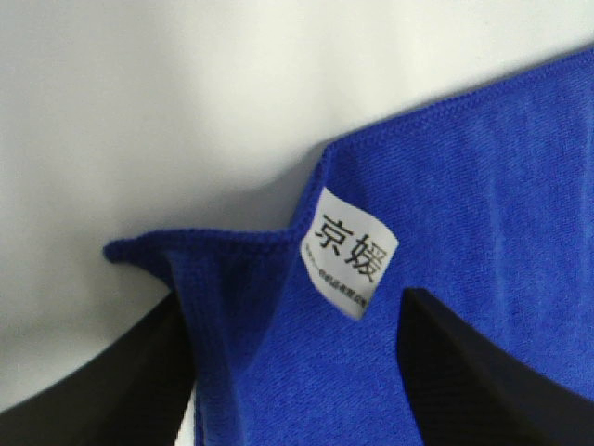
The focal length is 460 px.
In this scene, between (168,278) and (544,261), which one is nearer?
(168,278)

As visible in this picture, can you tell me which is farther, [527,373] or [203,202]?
[203,202]

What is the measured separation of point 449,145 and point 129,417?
117 millimetres

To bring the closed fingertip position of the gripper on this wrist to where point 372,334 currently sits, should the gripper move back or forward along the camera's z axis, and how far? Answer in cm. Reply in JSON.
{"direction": "forward", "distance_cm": 2.6}

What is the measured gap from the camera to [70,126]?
0.103 meters

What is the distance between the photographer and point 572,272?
0.181m

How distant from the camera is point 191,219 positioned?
0.392 ft

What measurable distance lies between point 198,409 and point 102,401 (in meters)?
0.058

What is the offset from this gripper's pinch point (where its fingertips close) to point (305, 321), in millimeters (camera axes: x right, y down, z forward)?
(3, 3, 13)

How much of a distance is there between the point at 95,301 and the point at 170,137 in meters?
0.044

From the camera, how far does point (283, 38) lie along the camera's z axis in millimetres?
121

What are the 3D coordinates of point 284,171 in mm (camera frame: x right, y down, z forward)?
(-3, -9, 128)

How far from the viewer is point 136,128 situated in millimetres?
109

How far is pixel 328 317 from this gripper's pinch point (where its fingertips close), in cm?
1.9

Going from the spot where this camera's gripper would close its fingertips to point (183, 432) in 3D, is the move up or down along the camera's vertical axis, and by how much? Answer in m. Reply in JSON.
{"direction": "down", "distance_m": 0.032}

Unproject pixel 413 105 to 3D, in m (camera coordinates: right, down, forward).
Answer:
(0.037, -0.030, 0.143)

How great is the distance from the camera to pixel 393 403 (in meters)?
0.157

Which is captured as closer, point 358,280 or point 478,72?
point 358,280

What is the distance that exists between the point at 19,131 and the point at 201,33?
46 mm

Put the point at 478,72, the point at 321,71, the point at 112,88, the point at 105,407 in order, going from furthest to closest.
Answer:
the point at 478,72, the point at 321,71, the point at 112,88, the point at 105,407

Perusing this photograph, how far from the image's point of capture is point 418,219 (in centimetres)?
14.6

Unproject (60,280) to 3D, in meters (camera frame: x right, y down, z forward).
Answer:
(-0.055, 0.018, 0.108)

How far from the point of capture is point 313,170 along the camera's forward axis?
131 mm

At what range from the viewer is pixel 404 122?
5.47 inches

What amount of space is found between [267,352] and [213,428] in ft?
0.076

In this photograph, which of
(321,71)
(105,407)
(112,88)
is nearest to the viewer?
(105,407)

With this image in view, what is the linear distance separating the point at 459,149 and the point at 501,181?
2.3 centimetres
